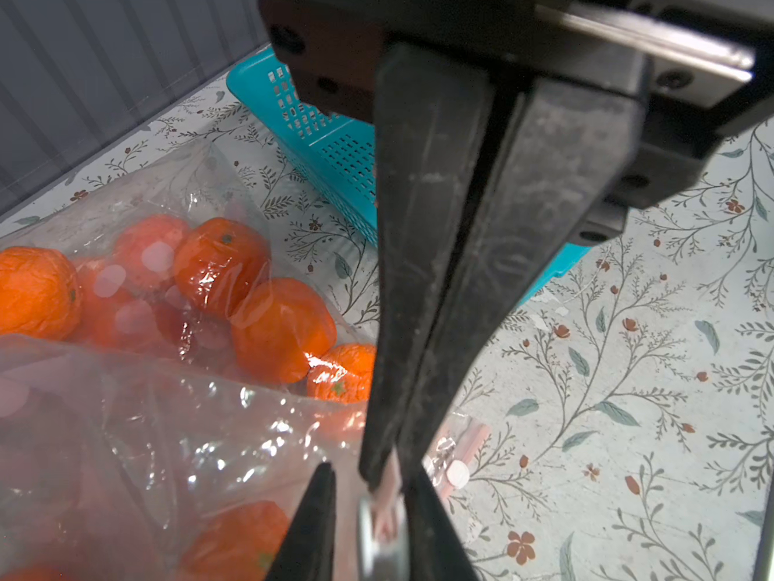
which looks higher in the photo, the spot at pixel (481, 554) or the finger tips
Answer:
The finger tips.
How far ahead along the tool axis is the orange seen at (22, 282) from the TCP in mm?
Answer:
Approx. 151 millimetres.
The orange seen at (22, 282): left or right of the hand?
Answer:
Left.
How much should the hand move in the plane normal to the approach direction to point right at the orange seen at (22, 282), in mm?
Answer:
Left 216 millimetres, down 35 millimetres.
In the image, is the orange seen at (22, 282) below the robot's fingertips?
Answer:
No.
